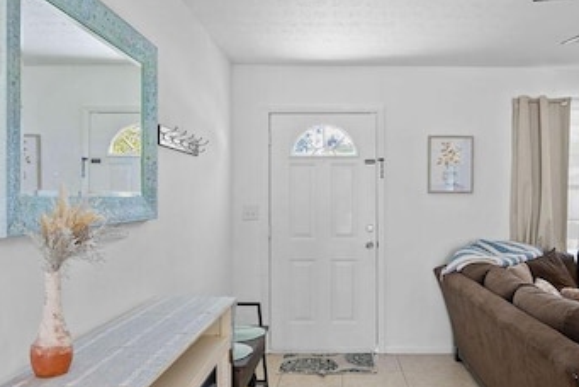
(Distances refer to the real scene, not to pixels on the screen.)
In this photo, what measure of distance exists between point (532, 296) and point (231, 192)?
2775 millimetres

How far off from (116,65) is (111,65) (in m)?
0.06

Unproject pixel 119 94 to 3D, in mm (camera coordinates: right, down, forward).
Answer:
(-658, -391, 2154)

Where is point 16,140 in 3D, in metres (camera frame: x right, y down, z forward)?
(-0.71, -0.14, 1.47)

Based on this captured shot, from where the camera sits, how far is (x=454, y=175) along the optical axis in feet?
14.4

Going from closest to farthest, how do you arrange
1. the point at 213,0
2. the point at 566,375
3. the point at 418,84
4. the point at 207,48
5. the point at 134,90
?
1. the point at 566,375
2. the point at 134,90
3. the point at 213,0
4. the point at 207,48
5. the point at 418,84

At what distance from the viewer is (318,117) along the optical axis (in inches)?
178

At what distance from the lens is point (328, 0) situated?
299cm

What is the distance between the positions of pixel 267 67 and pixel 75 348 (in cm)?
331

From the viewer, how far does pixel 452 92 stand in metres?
4.42

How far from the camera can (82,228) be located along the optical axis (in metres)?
1.48

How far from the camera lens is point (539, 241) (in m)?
4.17

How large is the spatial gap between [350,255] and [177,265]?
192cm

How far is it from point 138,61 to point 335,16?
1406mm

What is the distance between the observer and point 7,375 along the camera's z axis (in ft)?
4.75

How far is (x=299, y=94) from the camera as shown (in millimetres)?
4539

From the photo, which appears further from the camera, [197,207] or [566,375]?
[197,207]

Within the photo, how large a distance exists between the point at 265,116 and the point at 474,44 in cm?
182

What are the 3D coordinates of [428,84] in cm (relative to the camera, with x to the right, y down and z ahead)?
(124, -96, 444)

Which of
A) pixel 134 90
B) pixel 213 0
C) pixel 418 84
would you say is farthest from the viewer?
pixel 418 84

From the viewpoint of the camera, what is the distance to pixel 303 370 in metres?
4.00

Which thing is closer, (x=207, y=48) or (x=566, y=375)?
(x=566, y=375)
